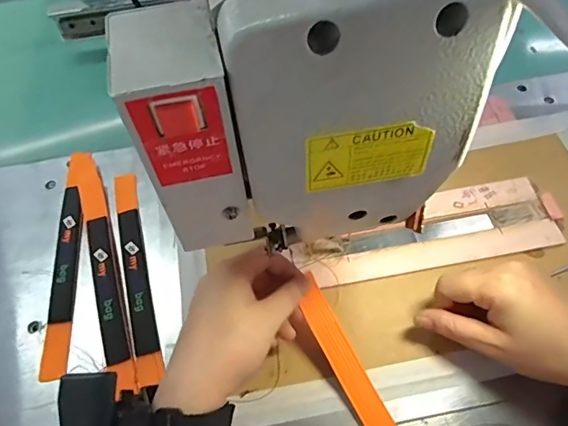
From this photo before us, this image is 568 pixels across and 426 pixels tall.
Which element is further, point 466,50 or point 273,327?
point 273,327

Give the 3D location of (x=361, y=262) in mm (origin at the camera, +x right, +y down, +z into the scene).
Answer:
(66, 42, 386)

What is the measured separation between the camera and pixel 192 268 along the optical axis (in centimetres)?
39.4

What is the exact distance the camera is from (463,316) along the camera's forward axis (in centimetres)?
32.8

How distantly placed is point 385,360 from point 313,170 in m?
0.20

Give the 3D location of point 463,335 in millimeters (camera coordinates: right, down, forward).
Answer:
(125, 85, 317)

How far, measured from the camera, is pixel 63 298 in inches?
15.24

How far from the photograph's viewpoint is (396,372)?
1.115 feet

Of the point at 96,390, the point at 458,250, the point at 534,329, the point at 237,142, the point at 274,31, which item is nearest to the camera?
the point at 274,31

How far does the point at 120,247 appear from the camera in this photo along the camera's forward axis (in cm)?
40.5

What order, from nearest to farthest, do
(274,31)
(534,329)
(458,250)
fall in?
(274,31) → (534,329) → (458,250)

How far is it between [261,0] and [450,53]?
7.5 cm

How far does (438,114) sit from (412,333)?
21.4 cm

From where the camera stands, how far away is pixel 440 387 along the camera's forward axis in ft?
1.10

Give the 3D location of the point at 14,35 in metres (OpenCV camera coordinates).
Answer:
(-0.332, -0.218, 0.561)

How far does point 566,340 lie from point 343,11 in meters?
0.25

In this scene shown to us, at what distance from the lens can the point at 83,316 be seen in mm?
382

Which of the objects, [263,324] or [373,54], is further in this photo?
[263,324]

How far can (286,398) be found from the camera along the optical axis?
1.094 feet

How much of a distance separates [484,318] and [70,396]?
0.27 meters

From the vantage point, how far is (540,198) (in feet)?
1.35

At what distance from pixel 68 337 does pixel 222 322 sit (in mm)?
166
